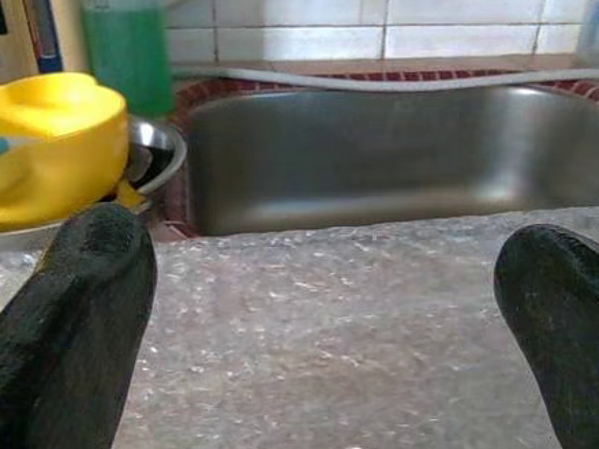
A straight line from the surface at 47,143 to the surface at 572,363 would be 0.22 meters long.
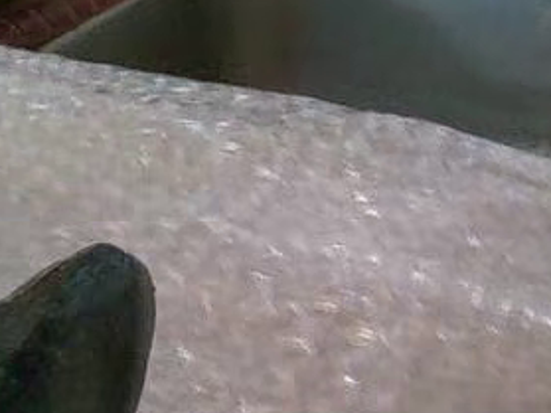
A straight line from the surface at 289,206 to the surface at 214,198 would be 0.02 meters long.
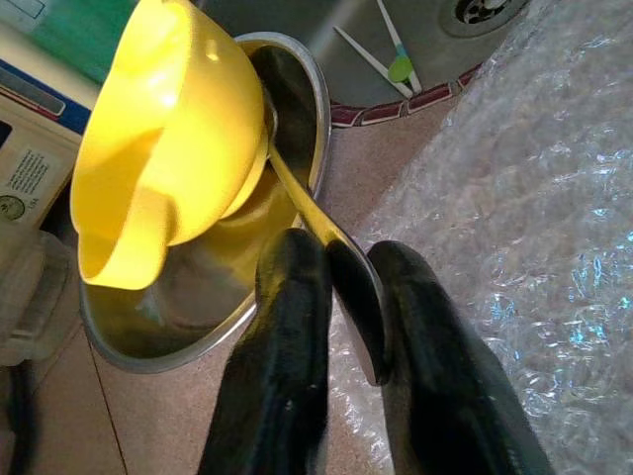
A straight line from the surface at 411,67 to the surface at 266,51 would be 0.24 meters long.
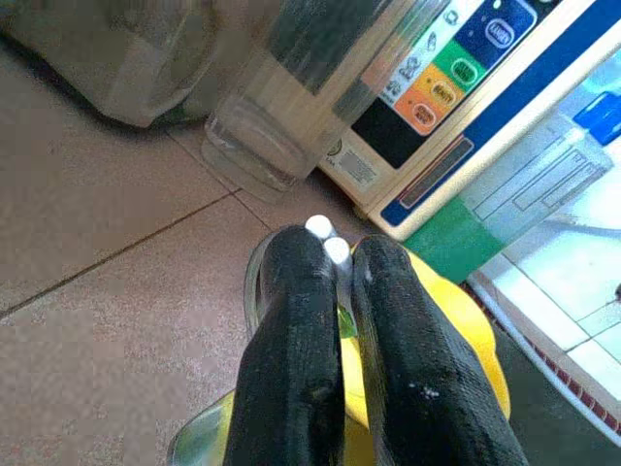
A straight line from the surface at 106,292 to the surface at 251,233 would be 0.10 meters long.
